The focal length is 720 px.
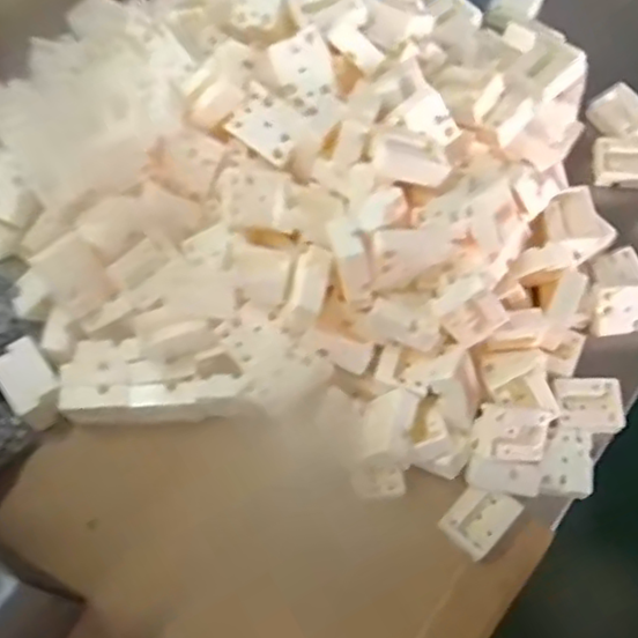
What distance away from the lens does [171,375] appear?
0.389 metres

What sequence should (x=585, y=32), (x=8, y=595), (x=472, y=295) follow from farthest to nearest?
(x=585, y=32)
(x=472, y=295)
(x=8, y=595)

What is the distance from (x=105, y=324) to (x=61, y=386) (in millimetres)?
40

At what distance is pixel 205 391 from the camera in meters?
0.376

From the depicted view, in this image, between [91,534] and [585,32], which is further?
[585,32]

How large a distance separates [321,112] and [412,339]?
0.405 feet

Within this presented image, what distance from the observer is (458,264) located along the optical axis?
37.1 centimetres

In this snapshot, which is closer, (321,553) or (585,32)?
(321,553)

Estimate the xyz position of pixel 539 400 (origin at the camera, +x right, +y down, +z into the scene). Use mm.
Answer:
(117, 44, 378)

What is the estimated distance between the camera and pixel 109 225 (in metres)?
0.401

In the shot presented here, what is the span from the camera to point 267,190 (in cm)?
38.6

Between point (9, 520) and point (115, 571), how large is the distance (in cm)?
6.0

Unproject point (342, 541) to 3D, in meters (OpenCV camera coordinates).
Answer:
(0.013, 0.123, 0.385)

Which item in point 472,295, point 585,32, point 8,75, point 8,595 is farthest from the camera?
point 585,32

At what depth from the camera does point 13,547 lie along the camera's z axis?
1.202 feet

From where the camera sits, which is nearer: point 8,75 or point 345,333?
point 345,333

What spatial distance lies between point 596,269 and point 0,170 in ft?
1.119

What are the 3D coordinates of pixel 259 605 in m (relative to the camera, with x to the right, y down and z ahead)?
(-0.032, 0.154, 0.371)

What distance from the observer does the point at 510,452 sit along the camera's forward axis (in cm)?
36.2

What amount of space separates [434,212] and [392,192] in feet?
0.077

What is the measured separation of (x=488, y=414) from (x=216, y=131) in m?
0.202

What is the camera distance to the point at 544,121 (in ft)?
1.398

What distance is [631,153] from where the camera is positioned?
18.24 inches
